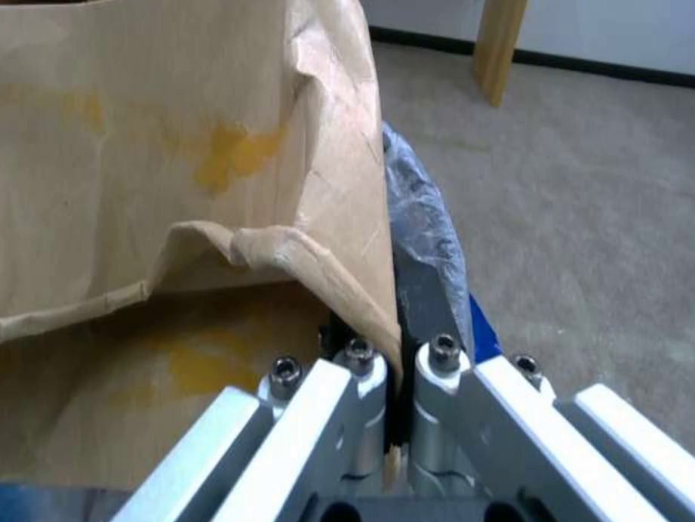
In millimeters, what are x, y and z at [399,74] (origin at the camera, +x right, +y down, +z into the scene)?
(217, -582, 1522)

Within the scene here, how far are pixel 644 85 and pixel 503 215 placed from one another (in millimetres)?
1298

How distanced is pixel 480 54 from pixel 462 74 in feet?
0.302

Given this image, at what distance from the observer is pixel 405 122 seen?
1260 mm

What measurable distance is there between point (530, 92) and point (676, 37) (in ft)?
2.307

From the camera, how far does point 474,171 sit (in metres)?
1.107

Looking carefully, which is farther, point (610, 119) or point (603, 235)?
point (610, 119)

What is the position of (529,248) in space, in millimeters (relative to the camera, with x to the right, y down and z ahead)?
(448, -24, 905)

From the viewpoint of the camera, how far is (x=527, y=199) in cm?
103.5

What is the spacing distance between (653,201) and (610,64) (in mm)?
868

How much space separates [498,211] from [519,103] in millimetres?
643

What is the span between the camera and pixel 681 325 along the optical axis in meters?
0.787

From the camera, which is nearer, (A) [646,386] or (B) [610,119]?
(A) [646,386]

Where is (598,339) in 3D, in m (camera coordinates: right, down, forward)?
(0.509, 0.119, 0.745)

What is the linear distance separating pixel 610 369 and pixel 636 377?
0.047 metres

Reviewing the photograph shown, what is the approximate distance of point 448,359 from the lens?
0.093 m

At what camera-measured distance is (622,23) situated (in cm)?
160.4

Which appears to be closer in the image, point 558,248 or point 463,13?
point 558,248

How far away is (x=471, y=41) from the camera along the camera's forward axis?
1.729 m

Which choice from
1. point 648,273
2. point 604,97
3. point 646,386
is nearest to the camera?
point 646,386

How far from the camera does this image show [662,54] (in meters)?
1.641

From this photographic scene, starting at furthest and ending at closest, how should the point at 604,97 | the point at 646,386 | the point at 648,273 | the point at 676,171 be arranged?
1. the point at 604,97
2. the point at 676,171
3. the point at 648,273
4. the point at 646,386

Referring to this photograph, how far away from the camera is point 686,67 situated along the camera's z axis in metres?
1.655
